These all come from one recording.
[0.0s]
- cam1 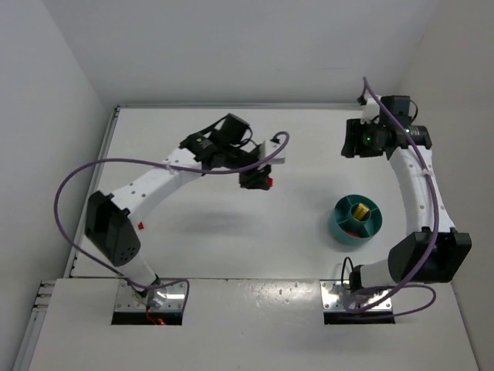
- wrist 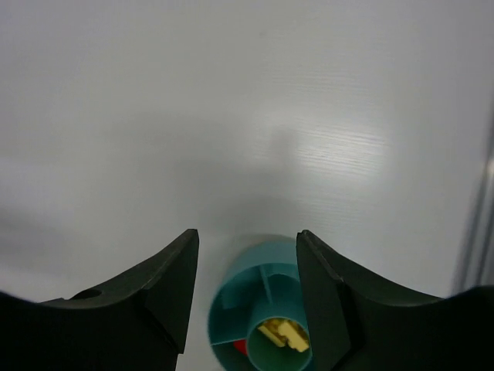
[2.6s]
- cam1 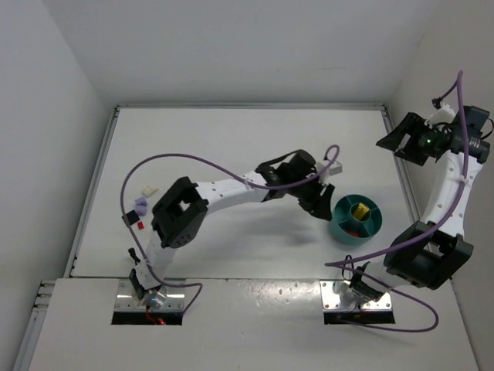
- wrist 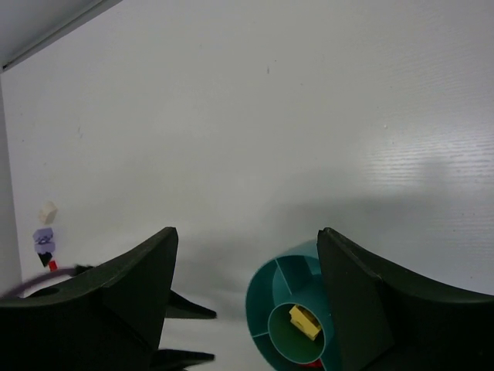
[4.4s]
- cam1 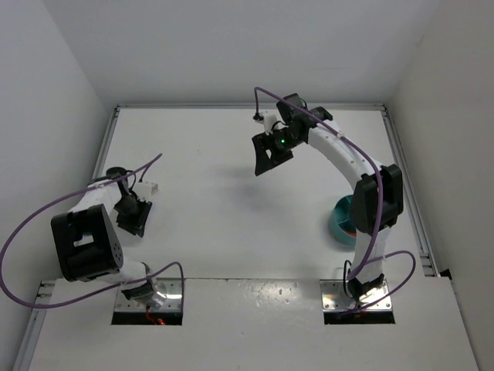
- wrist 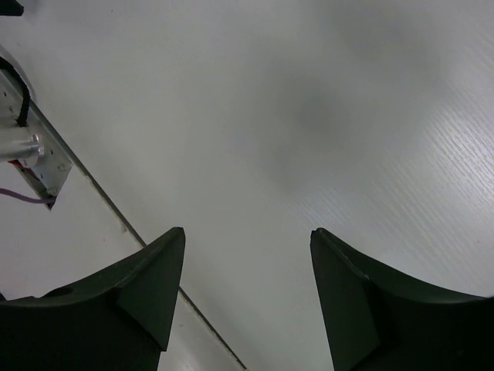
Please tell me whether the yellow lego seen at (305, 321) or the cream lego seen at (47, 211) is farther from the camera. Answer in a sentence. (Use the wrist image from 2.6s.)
It's the cream lego.
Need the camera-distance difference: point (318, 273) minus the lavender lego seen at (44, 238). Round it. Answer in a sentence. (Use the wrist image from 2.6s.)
My estimate is -35cm.
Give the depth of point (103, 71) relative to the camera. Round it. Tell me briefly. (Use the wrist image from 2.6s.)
Maybe 61cm.
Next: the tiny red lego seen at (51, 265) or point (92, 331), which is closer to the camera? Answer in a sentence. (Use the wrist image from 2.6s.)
I'd say point (92, 331).
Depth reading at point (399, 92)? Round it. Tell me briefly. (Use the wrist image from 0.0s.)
35cm, roughly.
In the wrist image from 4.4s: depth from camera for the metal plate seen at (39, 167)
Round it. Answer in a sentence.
I'd say 49cm.
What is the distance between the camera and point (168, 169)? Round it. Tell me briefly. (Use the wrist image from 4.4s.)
38cm, roughly.
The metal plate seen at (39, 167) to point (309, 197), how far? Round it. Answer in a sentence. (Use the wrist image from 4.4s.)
The distance is about 44cm.
